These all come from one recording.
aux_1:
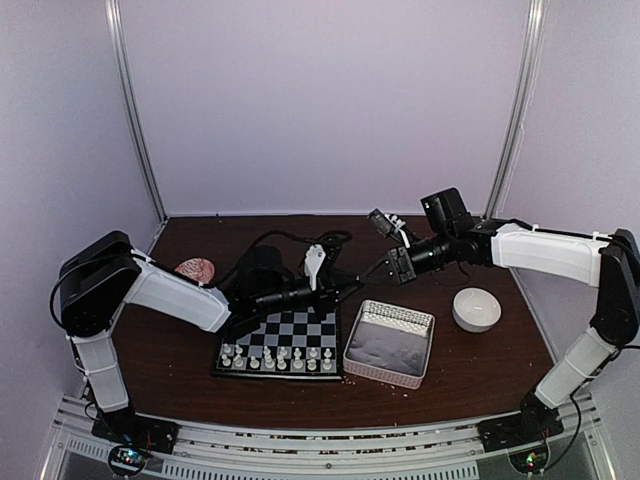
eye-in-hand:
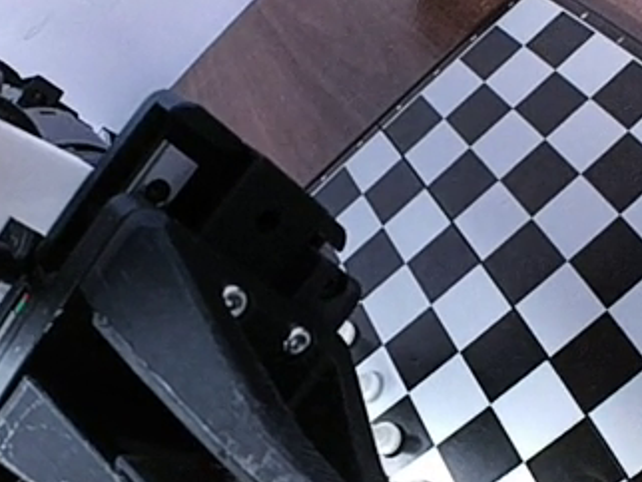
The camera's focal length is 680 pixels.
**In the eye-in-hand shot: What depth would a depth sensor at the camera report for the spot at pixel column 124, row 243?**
Approx. 4.7 inches

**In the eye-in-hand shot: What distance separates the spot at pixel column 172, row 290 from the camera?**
Approx. 4.4 inches

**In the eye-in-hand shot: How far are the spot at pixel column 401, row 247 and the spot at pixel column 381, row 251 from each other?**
Approx. 0.5 inches

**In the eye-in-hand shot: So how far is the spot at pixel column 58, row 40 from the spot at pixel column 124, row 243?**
Approx. 24.9 inches

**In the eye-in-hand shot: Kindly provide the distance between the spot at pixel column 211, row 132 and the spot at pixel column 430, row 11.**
Approx. 14.4 inches

